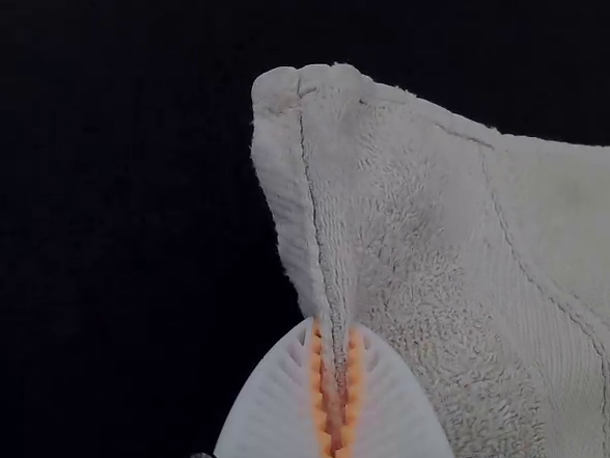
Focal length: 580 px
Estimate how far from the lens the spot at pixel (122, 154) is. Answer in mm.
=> 191 millimetres.
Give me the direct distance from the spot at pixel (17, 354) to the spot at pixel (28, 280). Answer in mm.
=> 25 millimetres.
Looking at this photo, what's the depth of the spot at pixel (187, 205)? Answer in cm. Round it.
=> 18 centimetres.
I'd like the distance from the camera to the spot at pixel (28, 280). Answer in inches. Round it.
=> 7 inches.
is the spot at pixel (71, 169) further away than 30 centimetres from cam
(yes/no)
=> No.
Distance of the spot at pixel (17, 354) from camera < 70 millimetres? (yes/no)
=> No.
